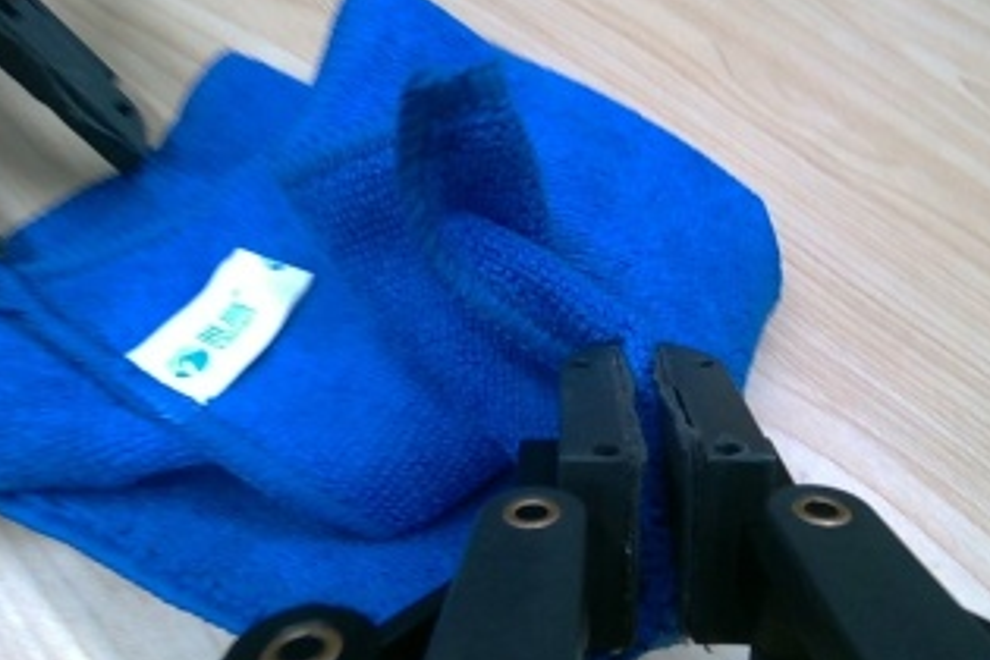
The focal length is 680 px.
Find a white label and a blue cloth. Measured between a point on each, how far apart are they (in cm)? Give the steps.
White label: at (209, 344), depth ≈ 12.7 cm
Blue cloth: at (513, 234), depth ≈ 12.3 cm
Gap across the image ≈ 6.1 cm
Depth gap = 12.7 - 12.3 = 0.4 cm
Total distance = √(gap across the image² + depth gap²) = √(6.1² + 0.4²) = 6.1 cm
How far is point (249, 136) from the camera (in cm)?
17.8
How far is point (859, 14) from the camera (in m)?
0.27
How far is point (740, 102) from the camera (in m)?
0.23
